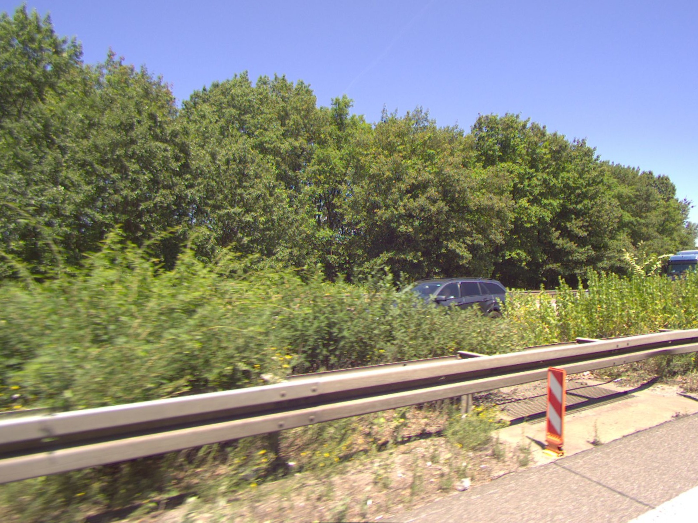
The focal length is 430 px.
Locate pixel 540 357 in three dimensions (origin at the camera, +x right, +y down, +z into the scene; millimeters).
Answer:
(1876, 901, 4158)

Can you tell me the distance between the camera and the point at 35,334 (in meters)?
3.21

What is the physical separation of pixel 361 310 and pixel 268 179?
1056 inches

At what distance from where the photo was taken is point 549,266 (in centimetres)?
5685

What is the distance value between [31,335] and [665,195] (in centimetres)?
9392

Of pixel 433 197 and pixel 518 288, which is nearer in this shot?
pixel 518 288

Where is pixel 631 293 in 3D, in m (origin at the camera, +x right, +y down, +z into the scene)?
(4.73, 0.51, 7.12)

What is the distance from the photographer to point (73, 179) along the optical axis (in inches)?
833

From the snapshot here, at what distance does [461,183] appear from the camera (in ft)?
127

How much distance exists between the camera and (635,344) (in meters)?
5.14

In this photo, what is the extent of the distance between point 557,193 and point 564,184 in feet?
14.9

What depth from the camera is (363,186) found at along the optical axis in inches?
1588

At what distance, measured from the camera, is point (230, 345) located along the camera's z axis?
2.95 meters

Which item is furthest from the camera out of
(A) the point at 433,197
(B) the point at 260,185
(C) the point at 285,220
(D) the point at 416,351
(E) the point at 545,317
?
(A) the point at 433,197

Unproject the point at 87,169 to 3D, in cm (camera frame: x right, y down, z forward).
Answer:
(-1341, -452, 2231)

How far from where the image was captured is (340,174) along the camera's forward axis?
4374 centimetres

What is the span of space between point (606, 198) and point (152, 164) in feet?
180

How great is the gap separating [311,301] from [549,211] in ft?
165

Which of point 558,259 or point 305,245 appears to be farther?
point 558,259

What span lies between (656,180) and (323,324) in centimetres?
9228

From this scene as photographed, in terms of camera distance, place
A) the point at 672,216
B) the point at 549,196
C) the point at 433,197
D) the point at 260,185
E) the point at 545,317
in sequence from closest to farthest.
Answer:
the point at 545,317 → the point at 260,185 → the point at 433,197 → the point at 549,196 → the point at 672,216

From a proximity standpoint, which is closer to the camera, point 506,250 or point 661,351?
point 661,351

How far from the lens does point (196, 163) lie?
25.7 m
